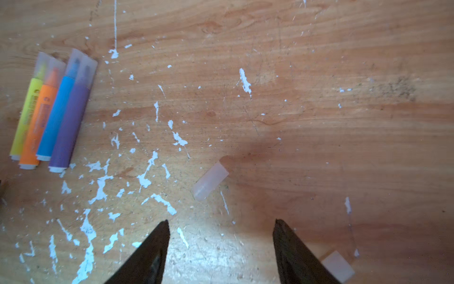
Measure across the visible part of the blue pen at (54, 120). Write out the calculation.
True size ≈ 13.3 cm
Edges: (41, 160), (79, 51)
Apparent size = √((79 − 41)² + (160 − 51)²) = 115 px
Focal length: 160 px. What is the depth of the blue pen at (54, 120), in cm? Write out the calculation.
Distance from the camera = focal length × true size ÷ apparent size = 160 × 13.3 ÷ 115 = 18.5 cm
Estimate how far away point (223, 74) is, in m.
0.17
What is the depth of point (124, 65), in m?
0.20
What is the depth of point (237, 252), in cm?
14.1
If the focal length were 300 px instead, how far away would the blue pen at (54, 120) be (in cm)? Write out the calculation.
Distance from the camera = focal length × true size ÷ apparent size = 300 × 13.3 ÷ 115 = 34.7 cm
